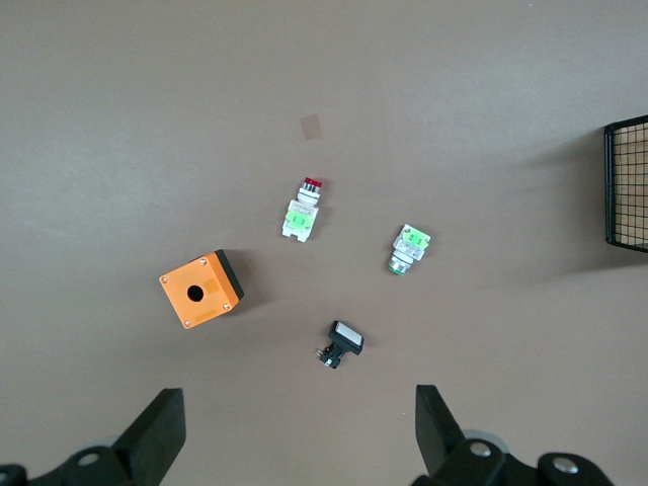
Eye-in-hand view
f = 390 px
<question>Work out how far point (318, 400) is from the camera's viewpoint.</question>
<answer>58.7 cm</answer>
<question>At what distance from the camera does point (101, 317) appear?</question>
<answer>58.4 cm</answer>
<question>how far apart point (540, 314) and point (101, 317)</question>
<answer>63.9 cm</answer>
<question>How far does the camera sit from point (256, 114)?</question>
<answer>52.6 cm</answer>
<question>what is distance of point (366, 321) to the camera</question>
<answer>56.3 cm</answer>
<question>Quick check: how far is point (482, 152) from point (318, 400)?</question>
<answer>42.3 cm</answer>
<question>i need the depth for point (540, 314)</question>
<answer>54.9 cm</answer>
